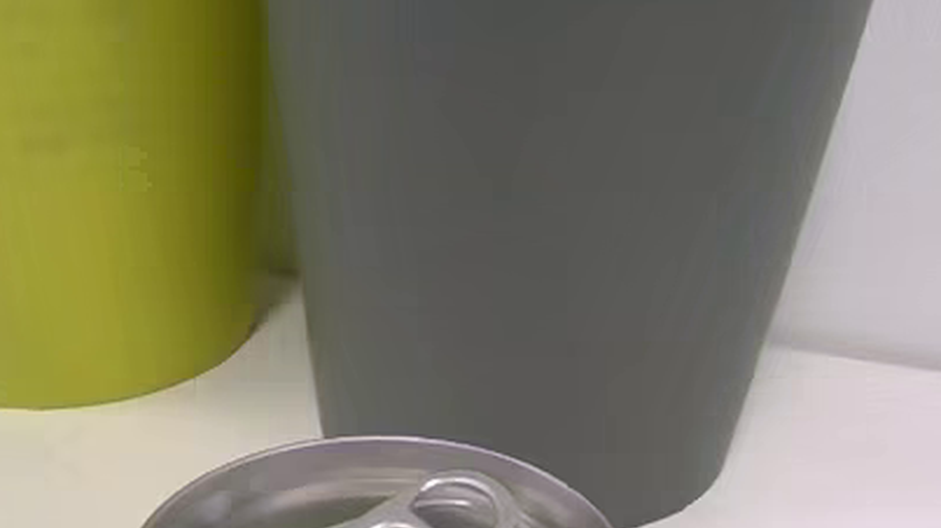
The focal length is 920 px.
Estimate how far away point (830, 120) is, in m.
0.262
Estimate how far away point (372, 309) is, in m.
0.276
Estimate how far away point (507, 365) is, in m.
0.265
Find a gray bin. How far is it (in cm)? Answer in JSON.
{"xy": [566, 43], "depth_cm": 21.6}
